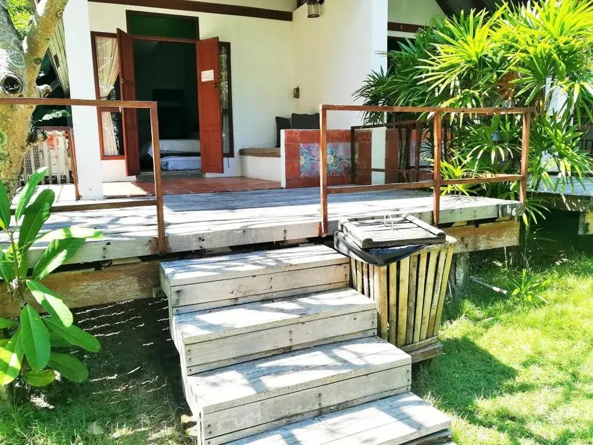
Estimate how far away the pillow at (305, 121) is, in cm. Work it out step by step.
Endpoints: (291, 121), (319, 121)
True size ≈ 41.9 cm
Size in pixels = 319 - 291 = 28 px
Focal length ≈ 470 px
Depth = focal length · true size / size in pixels = 470 · 41.9 / 28 = 703.3 cm
